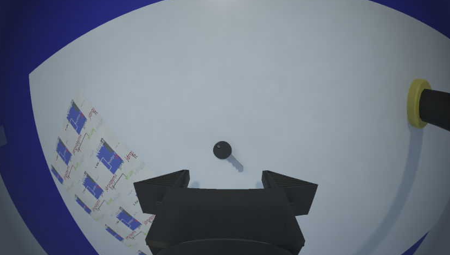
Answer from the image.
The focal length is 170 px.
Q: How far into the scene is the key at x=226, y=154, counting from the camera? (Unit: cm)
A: It's 19.8 centimeters away.
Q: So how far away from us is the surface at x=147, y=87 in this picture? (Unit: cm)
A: Depth: 18.4 centimeters.
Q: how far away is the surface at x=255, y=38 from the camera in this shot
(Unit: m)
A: About 0.169 meters from the camera.
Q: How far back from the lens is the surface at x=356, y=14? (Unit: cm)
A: I'd estimate 15.2 centimeters.
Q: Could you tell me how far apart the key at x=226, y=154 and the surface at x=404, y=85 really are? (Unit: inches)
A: roughly 12.2 inches
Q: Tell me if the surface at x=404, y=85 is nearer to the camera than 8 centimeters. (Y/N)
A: N
